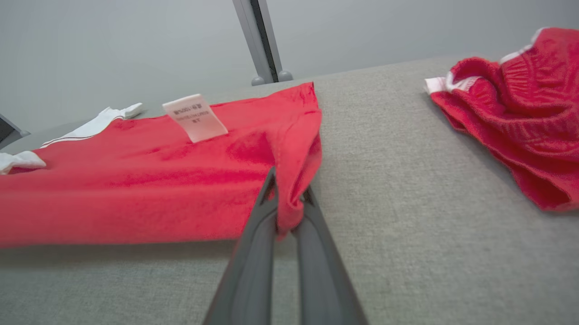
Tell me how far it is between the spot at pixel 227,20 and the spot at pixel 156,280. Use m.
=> about 0.554 meters
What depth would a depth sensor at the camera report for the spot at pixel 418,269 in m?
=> about 0.118 meters
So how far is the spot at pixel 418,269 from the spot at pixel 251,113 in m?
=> about 0.199 meters
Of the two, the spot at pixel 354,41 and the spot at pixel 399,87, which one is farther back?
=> the spot at pixel 354,41
